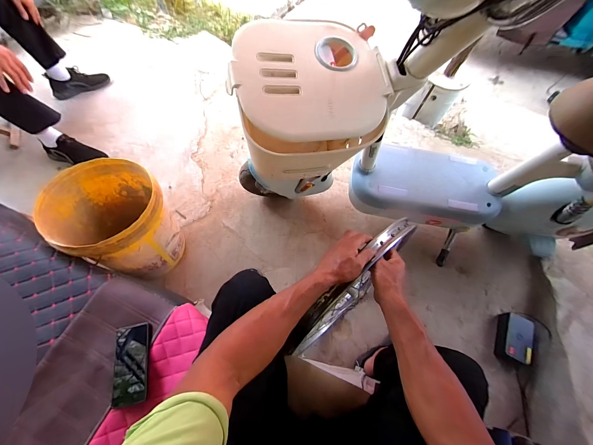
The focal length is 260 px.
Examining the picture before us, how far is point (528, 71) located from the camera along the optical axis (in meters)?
1.905

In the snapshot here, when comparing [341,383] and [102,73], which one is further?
[102,73]

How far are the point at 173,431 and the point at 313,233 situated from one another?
2.796ft

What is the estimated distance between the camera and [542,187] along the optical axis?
2.643ft

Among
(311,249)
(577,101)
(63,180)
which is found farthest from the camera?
(311,249)

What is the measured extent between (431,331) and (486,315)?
0.827 ft

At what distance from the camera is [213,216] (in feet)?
3.666

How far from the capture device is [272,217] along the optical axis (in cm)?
112.4

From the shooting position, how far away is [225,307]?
509mm

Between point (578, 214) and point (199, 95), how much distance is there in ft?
5.839

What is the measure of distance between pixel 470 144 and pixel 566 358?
1048 millimetres

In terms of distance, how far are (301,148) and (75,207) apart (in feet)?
2.426

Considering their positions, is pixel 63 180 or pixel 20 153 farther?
pixel 20 153

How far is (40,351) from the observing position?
575 mm

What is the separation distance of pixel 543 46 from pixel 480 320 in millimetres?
2060

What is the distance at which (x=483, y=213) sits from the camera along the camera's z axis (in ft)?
2.995

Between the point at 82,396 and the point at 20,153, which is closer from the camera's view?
the point at 82,396

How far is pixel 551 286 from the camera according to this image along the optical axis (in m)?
1.024

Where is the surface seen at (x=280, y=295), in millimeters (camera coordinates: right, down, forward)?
(-29, 130, 454)

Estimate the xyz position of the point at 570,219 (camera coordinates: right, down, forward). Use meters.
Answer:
(0.925, -0.011, 0.866)

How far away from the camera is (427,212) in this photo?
948mm

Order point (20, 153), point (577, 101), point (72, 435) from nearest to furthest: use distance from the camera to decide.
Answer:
point (72, 435) < point (577, 101) < point (20, 153)

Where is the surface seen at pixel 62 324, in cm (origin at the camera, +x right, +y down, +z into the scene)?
(-55.4, 24.3, 60.8)
